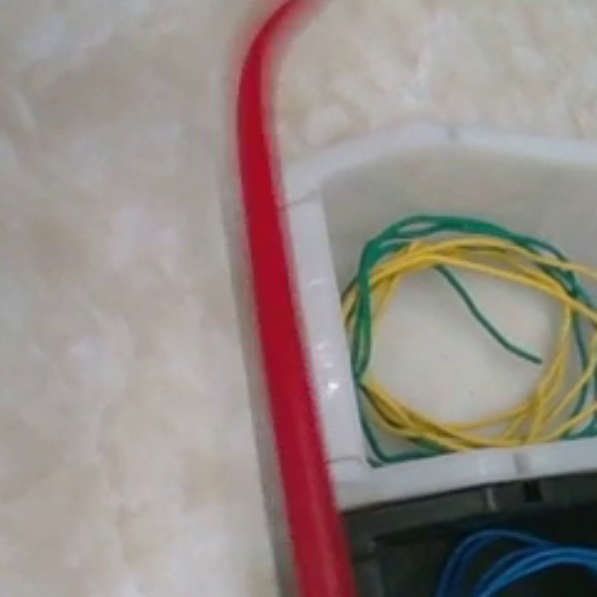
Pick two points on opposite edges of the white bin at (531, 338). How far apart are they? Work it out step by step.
Real size ≈ 12.1 cm
Opposite edges: (503, 132), (550, 474)
Apparent size = √((550 − 503)² + (474 − 132)²) = 345 px
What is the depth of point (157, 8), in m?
0.379
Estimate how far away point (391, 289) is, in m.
0.366
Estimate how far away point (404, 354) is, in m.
0.390
